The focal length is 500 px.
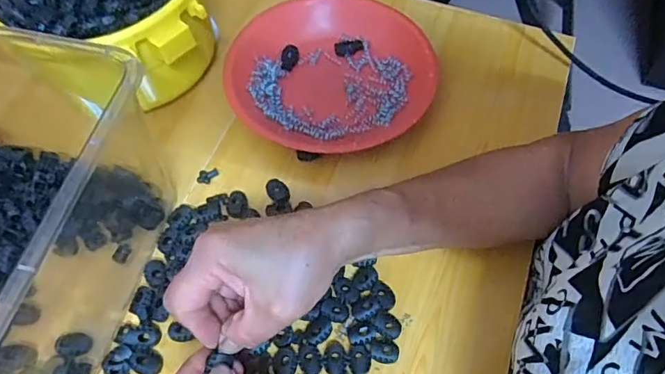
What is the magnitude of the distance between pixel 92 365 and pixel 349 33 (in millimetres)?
378

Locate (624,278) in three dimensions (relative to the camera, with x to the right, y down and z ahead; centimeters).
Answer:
(14.1, 4.4, 21.8)

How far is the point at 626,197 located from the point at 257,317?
0.216 meters

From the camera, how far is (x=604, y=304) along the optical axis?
225mm

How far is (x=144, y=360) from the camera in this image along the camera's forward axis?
380mm

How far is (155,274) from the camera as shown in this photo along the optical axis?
1.352 feet

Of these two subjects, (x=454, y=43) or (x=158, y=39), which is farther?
(x=454, y=43)

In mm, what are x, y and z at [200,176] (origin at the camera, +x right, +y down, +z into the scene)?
(-112, -8, 462)

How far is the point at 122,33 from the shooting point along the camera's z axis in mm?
412

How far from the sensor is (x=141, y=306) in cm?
39.8

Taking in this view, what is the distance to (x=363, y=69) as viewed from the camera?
0.514m

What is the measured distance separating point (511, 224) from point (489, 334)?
0.101 metres

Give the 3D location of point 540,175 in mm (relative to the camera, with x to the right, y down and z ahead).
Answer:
(150, -8, 342)

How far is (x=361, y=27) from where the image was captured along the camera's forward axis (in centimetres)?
52.9

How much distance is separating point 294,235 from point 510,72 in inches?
13.67

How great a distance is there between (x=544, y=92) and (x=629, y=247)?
29.9 cm

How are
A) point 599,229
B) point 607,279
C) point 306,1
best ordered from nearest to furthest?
point 607,279
point 599,229
point 306,1

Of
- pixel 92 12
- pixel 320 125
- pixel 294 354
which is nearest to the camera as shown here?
pixel 294 354

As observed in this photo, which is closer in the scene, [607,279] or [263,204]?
[607,279]

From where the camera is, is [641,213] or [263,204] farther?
[263,204]

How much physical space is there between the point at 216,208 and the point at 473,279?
22.5 cm

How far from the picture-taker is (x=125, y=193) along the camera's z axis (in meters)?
0.436

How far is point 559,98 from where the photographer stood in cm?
49.0
